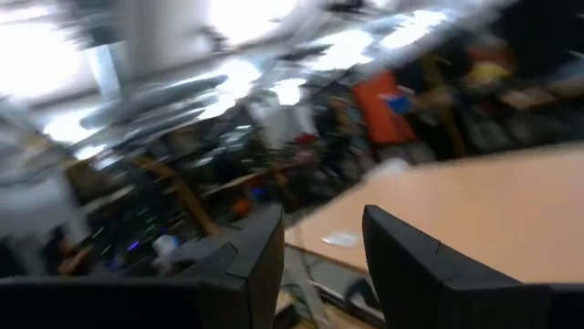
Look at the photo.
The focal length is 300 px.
Query: How far off is the surface at (158,77) from whoever took this picture?
Result: 4.17m
Query: Which is more close to camera, the surface at (426,45) or the surface at (522,58)?
Result: the surface at (522,58)
Query: Which is nearer to us in this shot, the surface at (563,45) or the surface at (469,86)?
Result: the surface at (563,45)
Query: Tell me how far into the scene the surface at (83,77) sits, measured from the camera.
Result: 3.51m
Query: What's the range from the camera to the surface at (229,177)?
Result: 4.82m
Query: Estimate, in the real 3D scene, the distance from the surface at (426,45) to the surface at (522,58).
Result: 0.79m
Query: Judging from the image, how far is the surface at (229,177) from the surface at (563,45)?
Result: 4.15m
